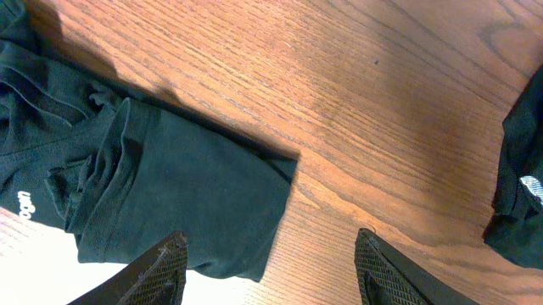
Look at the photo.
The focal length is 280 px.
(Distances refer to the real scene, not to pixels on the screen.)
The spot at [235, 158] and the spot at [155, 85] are 11.5 cm apart.
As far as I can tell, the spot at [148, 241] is 22.5 cm from the camera.
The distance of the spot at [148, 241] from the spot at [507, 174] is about 36.9 cm.
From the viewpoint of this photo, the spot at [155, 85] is 28.0 cm away.
